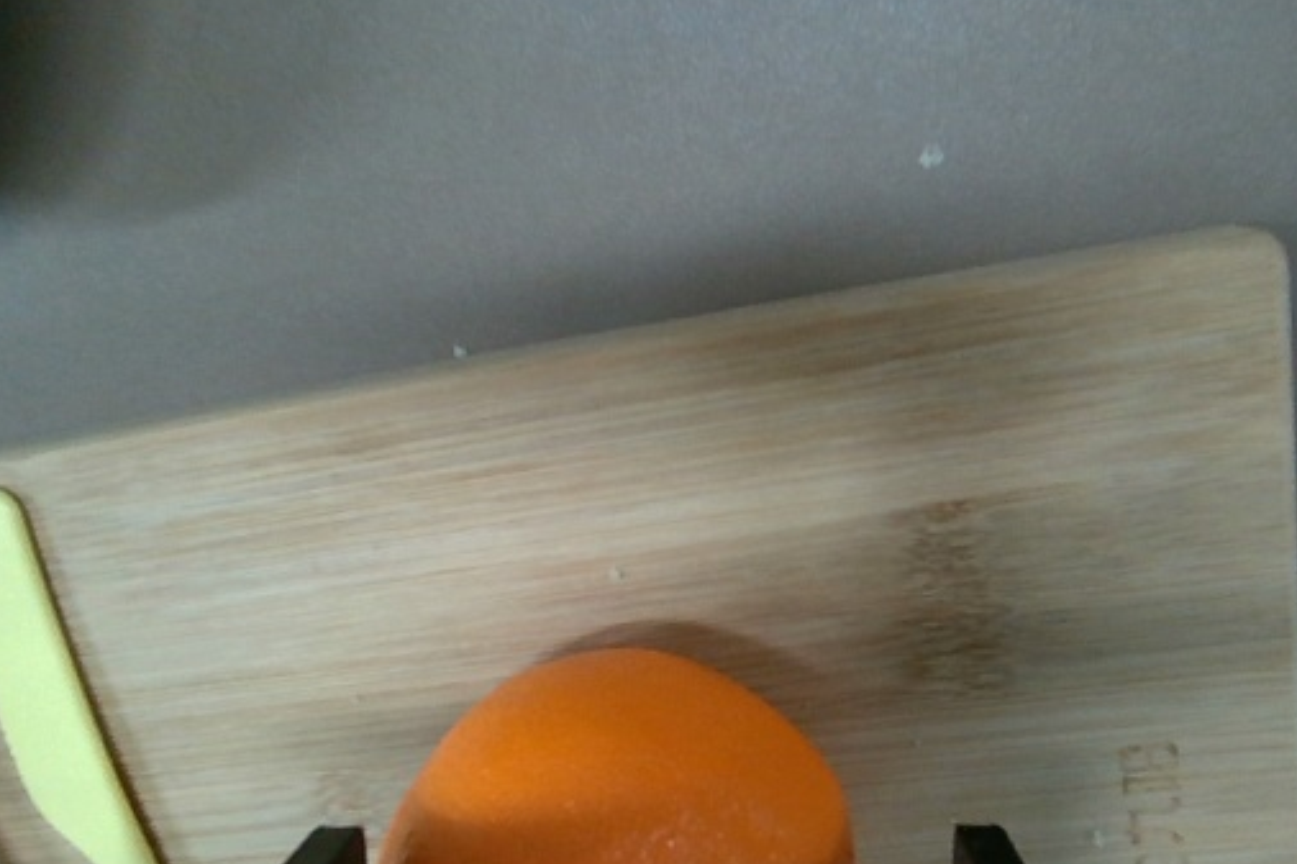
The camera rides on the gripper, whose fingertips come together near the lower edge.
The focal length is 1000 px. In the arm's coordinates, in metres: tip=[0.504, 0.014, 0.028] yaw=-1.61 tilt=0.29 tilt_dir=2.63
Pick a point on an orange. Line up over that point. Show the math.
Orange: at (621, 860)
Spot straight below the gripper: (663, 848)
Error right in the image ~ 0.000 m
Error up in the image ~ 0.020 m
Image right, in the arm's axes = (cos(yaw), sin(yaw)) = (cos(-1.61), sin(-1.61)) = (-0.039, -0.999)
Image up, in the arm's axes = (-sin(yaw), cos(yaw)) = (0.999, -0.039)
Move = error right * image right + error up * image up = 0.000 * (-0.039, -0.999) + 0.020 * (0.999, -0.039) = (0.020, -0.001) m
Goal = tip + move = (0.504, 0.014) + (0.020, -0.001) = (0.524, 0.013) m
Distance to move = sqrt(0.020**2 + (-0.001)**2) = 0.02002 m
Lined up before moving (within 0.02 m)? 0.02002 >= 0.02, so no
